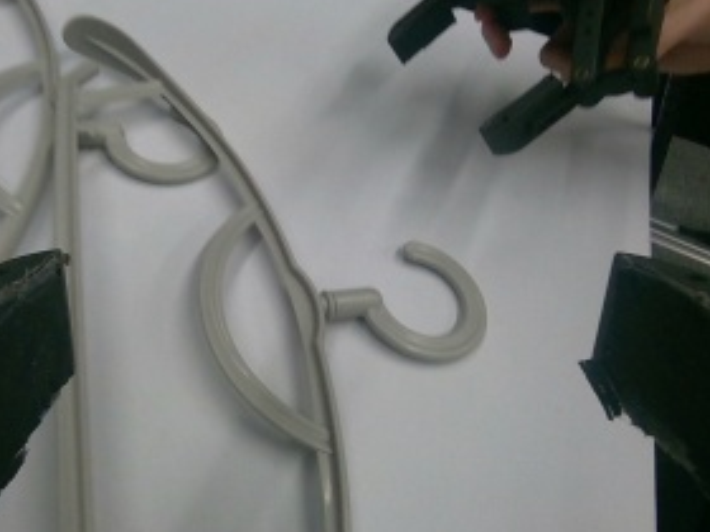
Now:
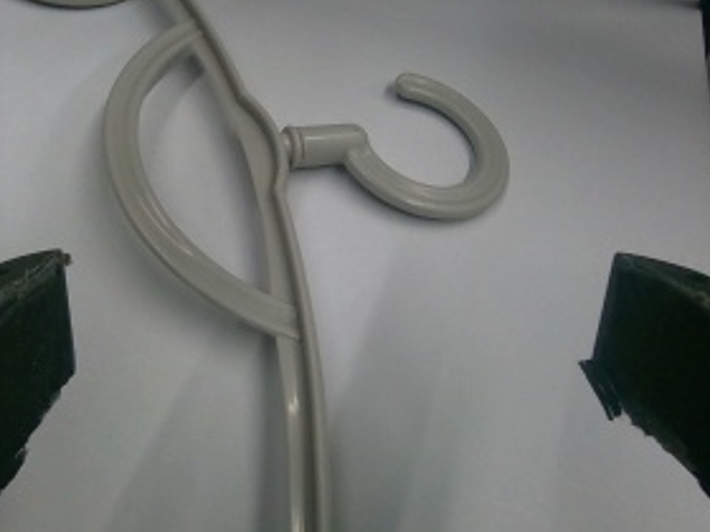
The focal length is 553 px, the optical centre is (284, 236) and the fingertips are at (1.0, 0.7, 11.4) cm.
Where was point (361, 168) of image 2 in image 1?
[376, 322]
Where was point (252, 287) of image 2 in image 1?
[299, 415]
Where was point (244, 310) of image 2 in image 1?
[294, 432]
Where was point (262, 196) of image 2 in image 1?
[306, 344]
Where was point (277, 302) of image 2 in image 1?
[317, 426]
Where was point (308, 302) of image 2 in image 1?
[339, 426]
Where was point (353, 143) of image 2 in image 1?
[372, 303]
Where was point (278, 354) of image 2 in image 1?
[318, 464]
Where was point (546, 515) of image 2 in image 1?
out of view
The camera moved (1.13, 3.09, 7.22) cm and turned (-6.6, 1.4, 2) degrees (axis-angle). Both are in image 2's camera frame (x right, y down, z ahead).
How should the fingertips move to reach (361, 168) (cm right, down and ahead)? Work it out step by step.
In image 1: (376, 322)
Lens distortion: small
With the camera's turn undone = (376, 322) rotated by (6.6, -1.4, -2) degrees = (363, 254)
Shift in y = 254 - 168 = 86 px
Pixels from centre = 254 - 236 = 18 px
Depth = (focal length · move down - pixels from centre · move ahead) / shift = (553 · 3.09 - 18 · 7.22) / 86 = (1708.77 - 129.96) / 86 = 1578.81 / 86 = 18.4 cm
Right of the camera = (x - centre x) · depth / focal length = (361 - 284) · 18.4 / 553 = 2.6 cm
Down from the camera = (y - centre y) · depth / focal length = (168 - 236) · 18.4 / 553 = -2.3 cm
From the fingertips = (right, down, depth) - fingertips = (2.6, -2.3, 18.4) - (1.0, 0.7, 11.4) = (1.6, -3.0, 7.0) cm
Between the fingers? no
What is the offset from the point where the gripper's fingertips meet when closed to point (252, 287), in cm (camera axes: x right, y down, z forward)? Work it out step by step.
In image 1: (299, 415)
Lens distortion: small
With the camera's turn undone = (299, 415) rotated by (6.6, -1.4, -2) degrees = (290, 346)
Shift in y = 346 - 287 = 59 px
Pixels from centre = 346 - 236 = 110 px
Depth = (focal length · move down - pixels from centre · move ahead) / shift = (553 · 3.09 - 110 · 7.22) / 59 = (1708.77 - 794.2) / 59 = 914.57 / 59 = 15.5 cm
Right of the camera = (x - centre x) · depth / focal length = (252 - 284) · 15.5 / 553 = -0.9 cm
Down from the camera = (y - centre y) · depth / focal length = (287 - 236) · 15.5 / 553 = 1.4 cm
From the fingertips = (right, down, depth) - fingertips = (-0.9, 1.4, 15.5) - (1.0, 0.7, 11.4) = (-1.9, 0.7, 4.1) cm
Between the fingers? no
